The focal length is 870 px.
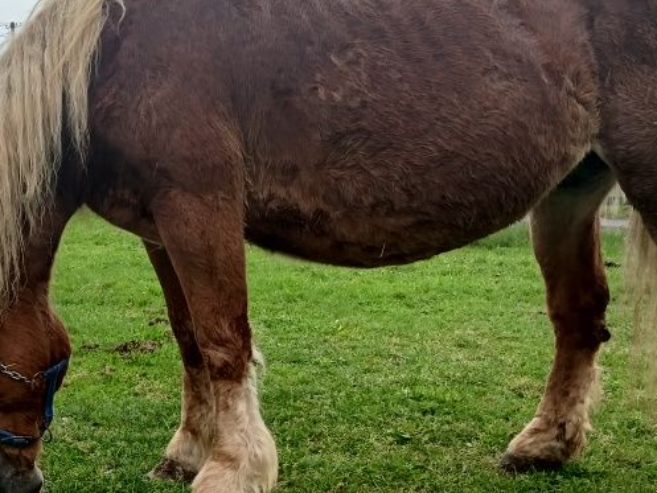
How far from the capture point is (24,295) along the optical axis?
3.15m

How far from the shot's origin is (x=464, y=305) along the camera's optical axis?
798 centimetres

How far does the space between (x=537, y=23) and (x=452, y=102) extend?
0.49m

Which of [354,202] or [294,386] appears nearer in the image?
[354,202]

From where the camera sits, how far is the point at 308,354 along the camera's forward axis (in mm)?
6026

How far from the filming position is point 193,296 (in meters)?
3.26

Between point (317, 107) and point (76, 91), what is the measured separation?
35.7 inches

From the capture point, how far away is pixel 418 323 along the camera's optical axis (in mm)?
7203

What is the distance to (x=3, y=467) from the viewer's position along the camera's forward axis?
3.07 meters

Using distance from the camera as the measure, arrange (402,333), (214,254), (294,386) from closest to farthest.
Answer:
(214,254)
(294,386)
(402,333)

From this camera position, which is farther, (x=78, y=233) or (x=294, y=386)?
(x=78, y=233)

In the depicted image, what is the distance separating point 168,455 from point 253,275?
5654 mm

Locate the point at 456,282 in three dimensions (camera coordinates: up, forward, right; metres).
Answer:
(-0.38, 9.25, 1.28)

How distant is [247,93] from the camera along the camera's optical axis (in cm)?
335

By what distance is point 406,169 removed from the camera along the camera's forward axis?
3439 millimetres

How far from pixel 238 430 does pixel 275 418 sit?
1338 mm

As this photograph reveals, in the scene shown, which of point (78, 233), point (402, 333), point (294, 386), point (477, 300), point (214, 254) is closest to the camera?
point (214, 254)

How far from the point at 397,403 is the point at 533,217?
133 cm

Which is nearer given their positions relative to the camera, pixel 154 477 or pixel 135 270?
pixel 154 477

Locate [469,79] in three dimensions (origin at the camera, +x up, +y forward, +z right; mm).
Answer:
(621, 3485, 516)

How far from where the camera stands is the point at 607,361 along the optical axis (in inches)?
241

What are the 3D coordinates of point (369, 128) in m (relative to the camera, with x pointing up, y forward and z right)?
(0.44, 3.40, 0.14)

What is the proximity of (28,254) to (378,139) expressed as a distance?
1395mm
